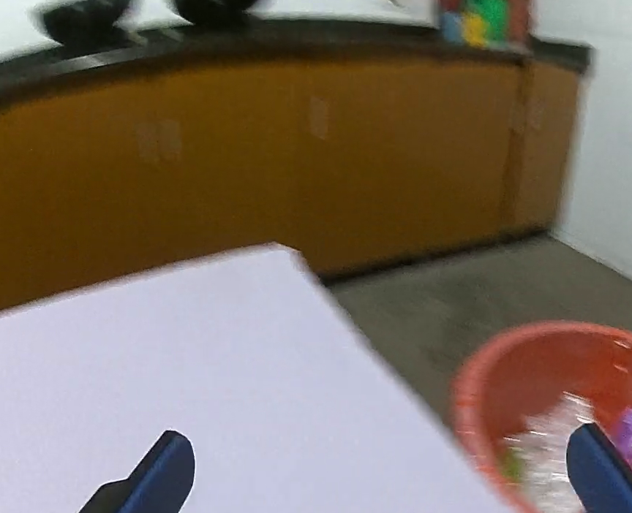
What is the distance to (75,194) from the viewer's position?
0.988 meters

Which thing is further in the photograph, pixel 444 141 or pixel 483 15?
pixel 483 15

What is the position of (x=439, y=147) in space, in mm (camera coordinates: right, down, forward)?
(382, -350, 1360)

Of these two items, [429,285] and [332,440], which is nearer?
[332,440]

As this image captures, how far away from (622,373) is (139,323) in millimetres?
494

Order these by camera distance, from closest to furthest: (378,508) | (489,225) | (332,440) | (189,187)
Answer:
(378,508) < (332,440) < (189,187) < (489,225)

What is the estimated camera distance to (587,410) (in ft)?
1.264

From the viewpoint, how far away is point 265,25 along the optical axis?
1.515 m

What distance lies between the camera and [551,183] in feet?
5.347

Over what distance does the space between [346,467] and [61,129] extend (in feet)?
3.294

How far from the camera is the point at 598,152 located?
1.494 meters

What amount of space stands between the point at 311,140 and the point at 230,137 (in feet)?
0.731

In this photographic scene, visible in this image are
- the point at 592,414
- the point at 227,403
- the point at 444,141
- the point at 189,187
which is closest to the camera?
the point at 227,403

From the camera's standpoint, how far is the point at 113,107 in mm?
948

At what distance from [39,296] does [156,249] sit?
0.355m

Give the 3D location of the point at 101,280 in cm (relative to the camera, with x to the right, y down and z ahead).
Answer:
(-57.1, 5.1, 109.7)

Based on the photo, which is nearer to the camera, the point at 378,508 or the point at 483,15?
the point at 378,508

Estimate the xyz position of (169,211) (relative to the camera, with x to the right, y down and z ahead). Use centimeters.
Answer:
(-37.7, -11.9, 111.0)

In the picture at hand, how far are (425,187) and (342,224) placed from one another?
11.93 inches

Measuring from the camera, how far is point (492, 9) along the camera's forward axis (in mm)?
1559

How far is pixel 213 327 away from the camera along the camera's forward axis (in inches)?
15.86

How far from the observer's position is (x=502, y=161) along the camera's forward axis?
4.861ft

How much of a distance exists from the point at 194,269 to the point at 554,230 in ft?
5.693
